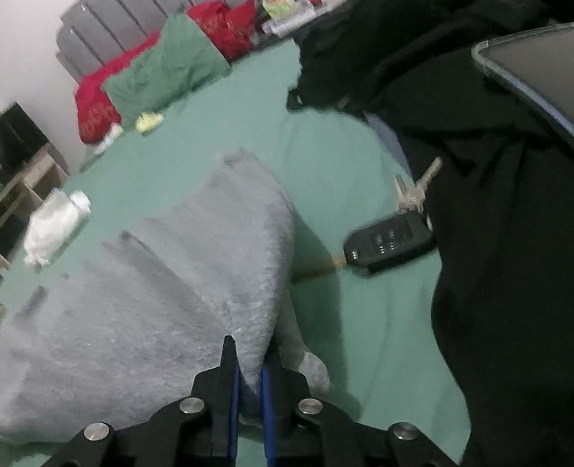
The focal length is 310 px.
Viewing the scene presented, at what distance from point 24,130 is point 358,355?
2.229 metres

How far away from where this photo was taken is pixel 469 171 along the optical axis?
0.185 meters

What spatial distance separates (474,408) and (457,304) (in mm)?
57

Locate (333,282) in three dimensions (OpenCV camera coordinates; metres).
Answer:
(0.033, 0.034, 0.214)

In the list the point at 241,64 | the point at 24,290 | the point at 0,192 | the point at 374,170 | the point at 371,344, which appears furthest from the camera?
the point at 0,192

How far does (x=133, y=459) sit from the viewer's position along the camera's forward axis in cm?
5.0

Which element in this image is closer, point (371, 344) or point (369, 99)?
point (371, 344)

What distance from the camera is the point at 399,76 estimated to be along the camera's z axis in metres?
0.274

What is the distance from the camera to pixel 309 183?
0.298 meters

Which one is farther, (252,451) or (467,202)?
(467,202)

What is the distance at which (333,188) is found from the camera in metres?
0.278

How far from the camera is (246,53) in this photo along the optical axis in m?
1.110

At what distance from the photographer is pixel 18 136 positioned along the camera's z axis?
1.322m

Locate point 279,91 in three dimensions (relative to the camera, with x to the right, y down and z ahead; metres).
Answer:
(-0.008, -0.284, 0.569)

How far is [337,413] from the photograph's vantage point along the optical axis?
7.0cm

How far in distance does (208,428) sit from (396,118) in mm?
278

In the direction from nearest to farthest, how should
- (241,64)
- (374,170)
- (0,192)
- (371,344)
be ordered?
(371,344), (374,170), (241,64), (0,192)

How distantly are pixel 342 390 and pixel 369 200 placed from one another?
15.1 centimetres

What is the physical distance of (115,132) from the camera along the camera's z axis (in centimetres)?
126.6

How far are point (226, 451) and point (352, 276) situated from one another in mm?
166

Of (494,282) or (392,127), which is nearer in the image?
(494,282)

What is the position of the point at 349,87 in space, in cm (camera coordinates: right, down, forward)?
(8.1, -18.1, 34.6)

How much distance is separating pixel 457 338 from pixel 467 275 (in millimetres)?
35
